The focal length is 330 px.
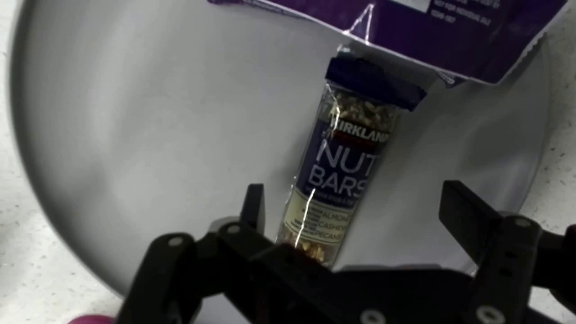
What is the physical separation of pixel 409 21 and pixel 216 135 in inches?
4.20

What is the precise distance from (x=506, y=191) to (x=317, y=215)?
10.6 centimetres

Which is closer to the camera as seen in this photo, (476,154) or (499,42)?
(499,42)

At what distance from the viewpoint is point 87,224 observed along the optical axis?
18.8cm

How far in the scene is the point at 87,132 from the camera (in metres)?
0.173

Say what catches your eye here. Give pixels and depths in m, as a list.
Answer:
- wrapped nut bar [338,166]: 0.162 m
- grey plate [157,112]: 0.171 m
- purple-wrapped bar [450,41]: 0.131 m

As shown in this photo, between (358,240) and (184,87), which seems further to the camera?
(358,240)

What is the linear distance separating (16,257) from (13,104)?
111 millimetres

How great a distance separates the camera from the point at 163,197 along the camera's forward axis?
189 millimetres

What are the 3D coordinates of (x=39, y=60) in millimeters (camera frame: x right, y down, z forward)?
(-118, -46, 155)

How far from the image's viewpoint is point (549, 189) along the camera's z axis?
19.5 centimetres

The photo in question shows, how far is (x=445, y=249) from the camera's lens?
0.200m

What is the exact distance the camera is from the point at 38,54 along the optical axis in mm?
153

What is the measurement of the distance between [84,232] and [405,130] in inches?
7.43

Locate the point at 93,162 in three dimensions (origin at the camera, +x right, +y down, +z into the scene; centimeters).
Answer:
(-10.8, 0.2, 18.0)

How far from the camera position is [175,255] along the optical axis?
0.098 meters

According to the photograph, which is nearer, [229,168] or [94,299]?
[229,168]

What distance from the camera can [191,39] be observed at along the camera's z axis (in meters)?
0.158
